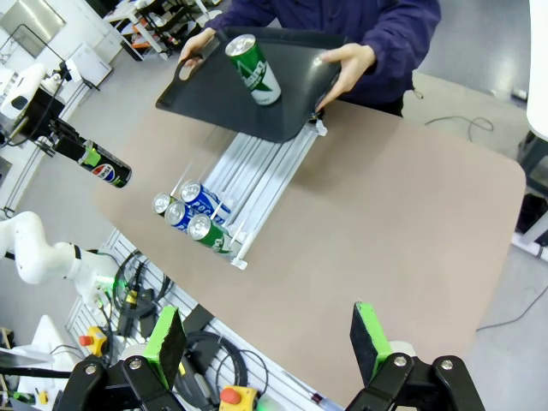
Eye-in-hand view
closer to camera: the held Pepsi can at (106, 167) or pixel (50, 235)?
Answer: the held Pepsi can at (106, 167)
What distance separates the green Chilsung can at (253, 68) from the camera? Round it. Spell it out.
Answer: forty-nine centimetres
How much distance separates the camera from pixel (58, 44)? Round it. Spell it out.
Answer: three hundred two centimetres
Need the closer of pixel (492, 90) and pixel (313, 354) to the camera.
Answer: pixel (313, 354)
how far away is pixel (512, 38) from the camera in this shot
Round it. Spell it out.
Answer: one hundred fifty-eight centimetres
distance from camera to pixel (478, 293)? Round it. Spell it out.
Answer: forty-seven centimetres
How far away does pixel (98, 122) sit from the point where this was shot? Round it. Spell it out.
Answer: three hundred six centimetres
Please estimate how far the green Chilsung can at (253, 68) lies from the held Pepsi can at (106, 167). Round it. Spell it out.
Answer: thirty-two centimetres
